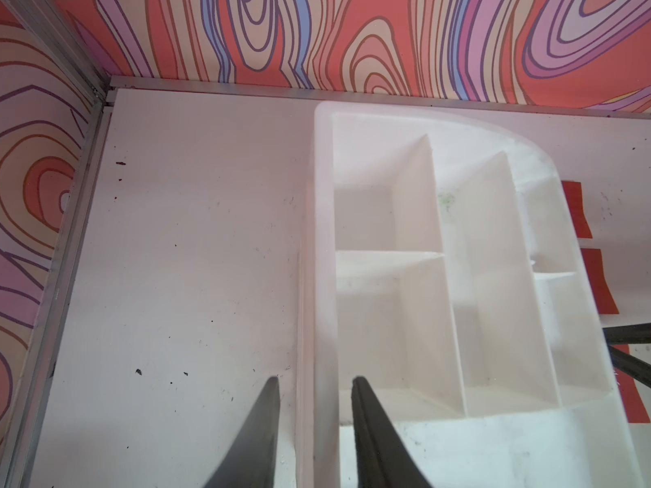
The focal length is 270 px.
Which object has the greater depth, the organizer seen at (323, 211) or the spot at pixel (31, 461)? Tell me briefly.

The spot at pixel (31, 461), I'd say.

Estimate the distance between the camera and the spot at pixel (120, 79). Tell me briefly.

About 441mm from the camera.

How much distance separates the camera from the spot at pixel (285, 383)? Tell me briefly.

Approximately 338mm.

Camera distance of the spot at pixel (14, 301)? Tell me briefly.

It's roughly 328mm from the lens.

The spot at pixel (470, 173) nearer to the lens than the spot at pixel (101, 179)? Reply YES or NO.

YES.

What's the depth of the spot at pixel (37, 207) in this frame? Tell me briefly.

It's about 358mm away.

